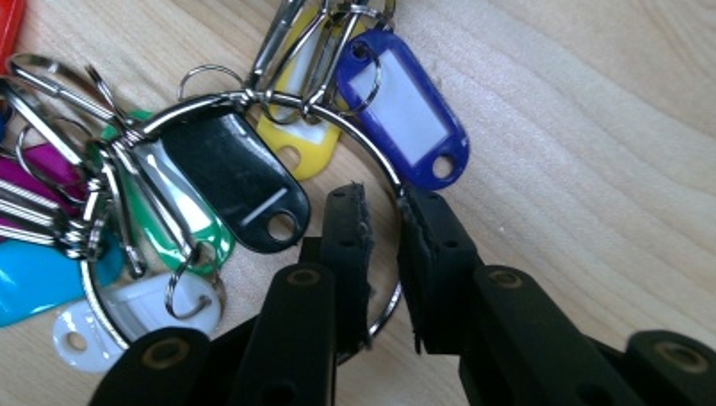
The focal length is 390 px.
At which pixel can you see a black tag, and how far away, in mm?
(232,182), 98 mm

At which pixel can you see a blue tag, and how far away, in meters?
(401,105), 0.104 meters

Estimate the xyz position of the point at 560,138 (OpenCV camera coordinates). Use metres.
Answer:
(0.059, -0.019, 0.115)

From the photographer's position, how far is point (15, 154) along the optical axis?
0.097m

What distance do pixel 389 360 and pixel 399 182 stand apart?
5.5 cm

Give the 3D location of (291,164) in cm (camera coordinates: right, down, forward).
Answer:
(-1.9, -1.1, 10.8)

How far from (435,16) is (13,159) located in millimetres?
117

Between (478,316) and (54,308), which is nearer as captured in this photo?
(478,316)

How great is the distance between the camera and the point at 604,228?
0.393ft

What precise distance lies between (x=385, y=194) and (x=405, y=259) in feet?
0.090

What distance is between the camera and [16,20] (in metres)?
0.095

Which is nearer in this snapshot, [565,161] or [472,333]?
[472,333]

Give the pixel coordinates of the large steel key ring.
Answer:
[241,102]

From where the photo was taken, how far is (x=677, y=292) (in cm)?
12.5

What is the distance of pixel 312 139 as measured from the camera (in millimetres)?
107

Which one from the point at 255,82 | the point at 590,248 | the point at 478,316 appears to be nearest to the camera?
the point at 478,316

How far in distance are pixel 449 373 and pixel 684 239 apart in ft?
0.278

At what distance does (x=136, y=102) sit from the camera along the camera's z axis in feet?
0.335

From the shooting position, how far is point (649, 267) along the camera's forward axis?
4.83 inches

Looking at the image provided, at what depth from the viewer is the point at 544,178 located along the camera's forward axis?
0.116 metres
